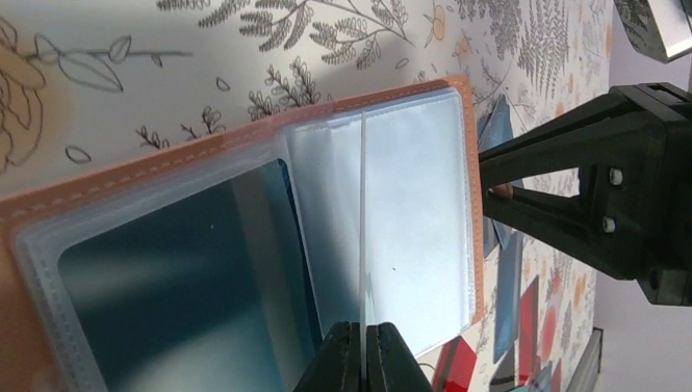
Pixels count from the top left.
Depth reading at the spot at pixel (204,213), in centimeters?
It's about 10.2 cm away.
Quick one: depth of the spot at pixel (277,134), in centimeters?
Somewhere near 11.5 cm.
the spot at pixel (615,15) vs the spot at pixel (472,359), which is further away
It would be the spot at pixel (615,15).
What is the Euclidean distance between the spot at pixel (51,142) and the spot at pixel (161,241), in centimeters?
About 2.7 cm.
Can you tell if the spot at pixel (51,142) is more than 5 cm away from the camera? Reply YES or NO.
YES
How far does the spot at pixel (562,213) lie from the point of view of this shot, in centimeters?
About 19.3 cm from the camera.
